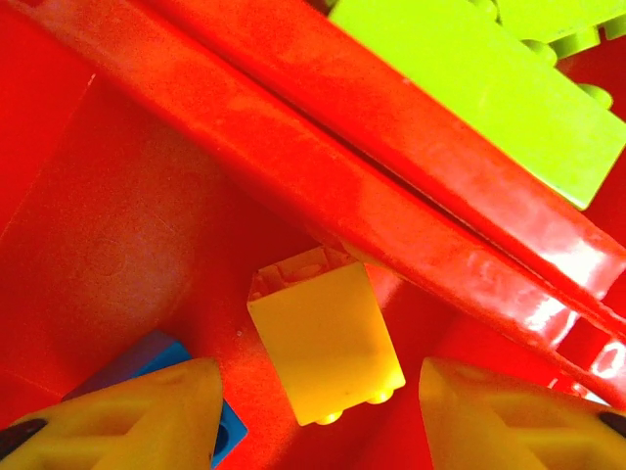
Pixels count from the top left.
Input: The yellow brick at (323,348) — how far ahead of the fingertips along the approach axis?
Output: 0.8 cm along the approach axis.
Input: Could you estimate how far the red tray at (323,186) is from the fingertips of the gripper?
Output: The gap is 5.3 cm.
